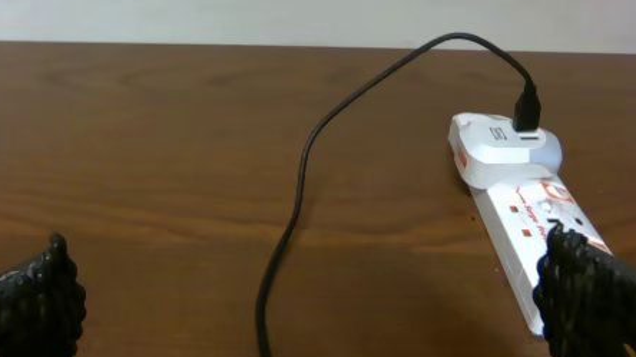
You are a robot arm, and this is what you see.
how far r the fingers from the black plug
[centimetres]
29

